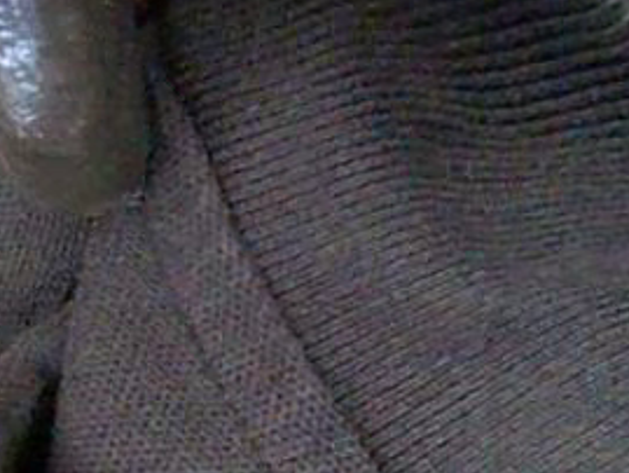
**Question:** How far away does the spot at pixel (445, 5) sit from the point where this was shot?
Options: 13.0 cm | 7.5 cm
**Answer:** 7.5 cm

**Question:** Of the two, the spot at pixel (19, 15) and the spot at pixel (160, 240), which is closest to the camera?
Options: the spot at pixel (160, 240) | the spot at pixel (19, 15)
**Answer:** the spot at pixel (19, 15)

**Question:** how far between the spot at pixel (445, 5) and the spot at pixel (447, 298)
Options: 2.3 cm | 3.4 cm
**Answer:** 2.3 cm

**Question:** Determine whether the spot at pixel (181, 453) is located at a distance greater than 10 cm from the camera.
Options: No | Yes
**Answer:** No

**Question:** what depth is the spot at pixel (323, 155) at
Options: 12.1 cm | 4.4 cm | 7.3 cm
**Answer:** 7.3 cm

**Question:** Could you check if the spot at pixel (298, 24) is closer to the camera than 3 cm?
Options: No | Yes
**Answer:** No

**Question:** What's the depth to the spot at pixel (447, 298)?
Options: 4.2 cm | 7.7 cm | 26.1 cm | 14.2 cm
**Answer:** 7.7 cm

